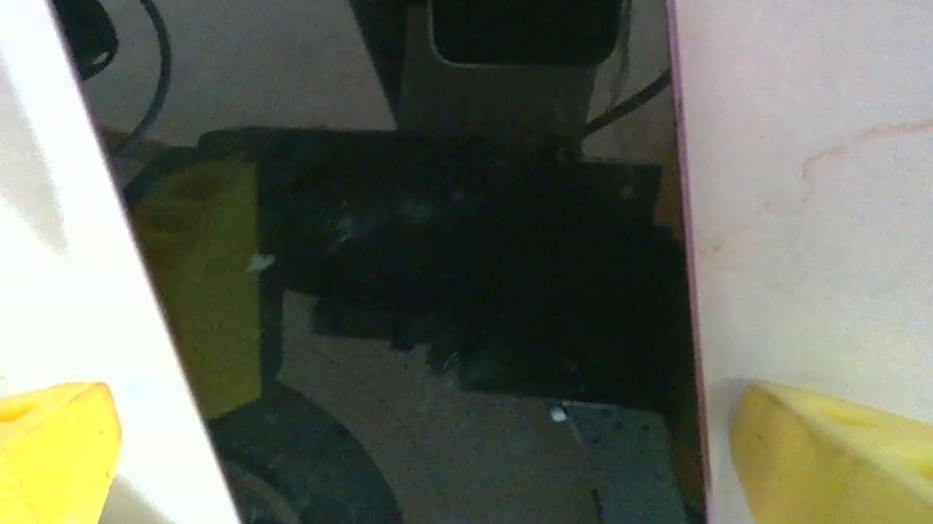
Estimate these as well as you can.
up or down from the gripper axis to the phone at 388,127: up
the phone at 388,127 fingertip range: 4.3 cm
